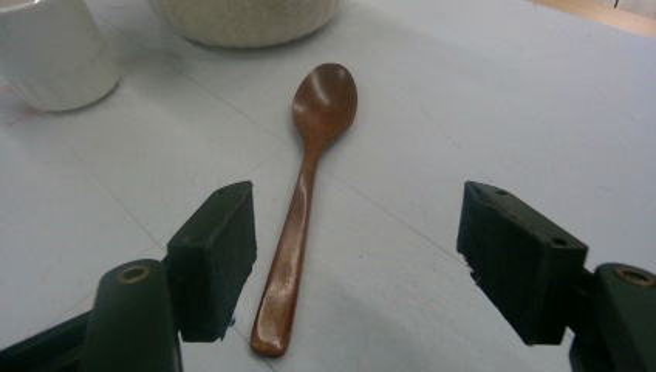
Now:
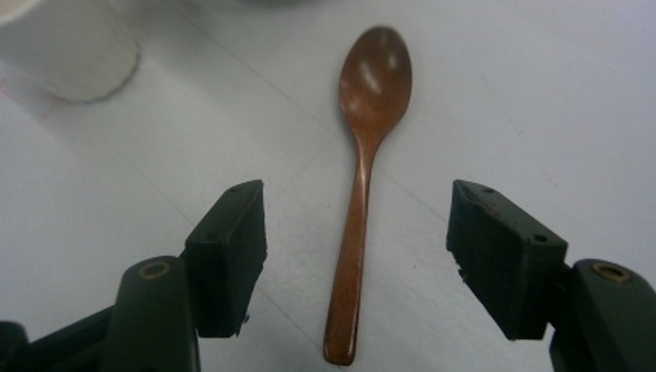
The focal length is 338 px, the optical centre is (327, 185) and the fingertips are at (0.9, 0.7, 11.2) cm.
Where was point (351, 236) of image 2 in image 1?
[290, 226]
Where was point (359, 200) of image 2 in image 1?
[301, 194]
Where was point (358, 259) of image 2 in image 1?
[297, 247]
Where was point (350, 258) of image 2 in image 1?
[288, 246]
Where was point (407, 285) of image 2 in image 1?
[352, 276]
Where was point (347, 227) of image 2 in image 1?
[287, 218]
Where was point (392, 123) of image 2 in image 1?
[338, 134]
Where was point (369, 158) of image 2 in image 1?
[314, 161]
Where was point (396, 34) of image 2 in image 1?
[344, 68]
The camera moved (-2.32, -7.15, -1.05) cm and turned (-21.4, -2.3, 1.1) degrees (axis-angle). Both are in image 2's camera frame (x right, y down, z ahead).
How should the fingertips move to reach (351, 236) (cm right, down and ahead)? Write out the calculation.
Match in image 1: (290, 226)
Lens distortion: small
Corrected for the turn = (290, 226) rotated by (21.4, 2.3, -1.1) degrees = (303, 98)
Shift in y = 98 - 236 = -138 px
Pixels from centre = 98 - 185 = -87 px
Depth = (focal length * move down - pixels from centre * move ahead) / shift = (338 * (-7.15) - (-87) * (-1.05)) / (-138) = (-2416.7 - 91.35) / (-138) = -2508.05 / (-138) = 18.2 cm
Right of the camera = (x - centre x) * depth / focal length = (351 - 327) * 18.2 / 338 = 1.3 cm
Down from the camera = (y - centre y) * depth / focal length = (236 - 185) * 18.2 / 338 = 2.7 cm
From the fingertips = (right, down, depth) - fingertips = (1.3, 2.7, 18.2) - (0.9, 0.7, 11.2) = (0.4, 2.0, 7.0) cm
Would the fingertips close on that exact spot? no
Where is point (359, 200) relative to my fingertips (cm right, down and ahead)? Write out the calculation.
Match in image 1: (301, 194)
Lens distortion: small
Corrected for the turn = (301, 194) rotated by (21.4, 2.3, -1.1) degrees = (312, 63)
Shift in y = 63 - 200 = -137 px
Pixels from centre = 63 - 185 = -122 px
Depth = (focal length * move down - pixels from centre * move ahead) / shift = (338 * (-7.15) - (-122) * (-1.05)) / (-137) = (-2416.7 - 128.1) / (-137) = -2544.8 / (-137) = 18.6 cm
Right of the camera = (x - centre x) * depth / focal length = (359 - 327) * 18.6 / 338 = 1.8 cm
Down from the camera = (y - centre y) * depth / focal length = (200 - 185) * 18.6 / 338 = 0.8 cm
From the fingertips = (right, down, depth) - fingertips = (1.8, 0.8, 18.6) - (0.9, 0.7, 11.2) = (0.9, 0.1, 7.4) cm
Would the fingertips close on that exact spot? no
